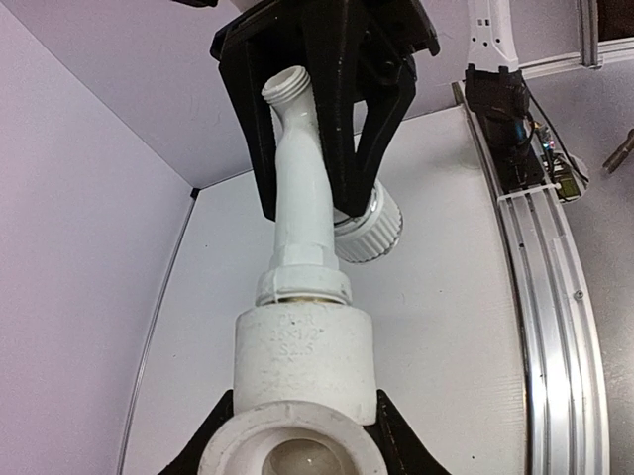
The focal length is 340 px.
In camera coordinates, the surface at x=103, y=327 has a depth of 62.9 centimetres.
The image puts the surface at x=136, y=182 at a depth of 78.5 centimetres.
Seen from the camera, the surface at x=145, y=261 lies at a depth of 76.8 centimetres.
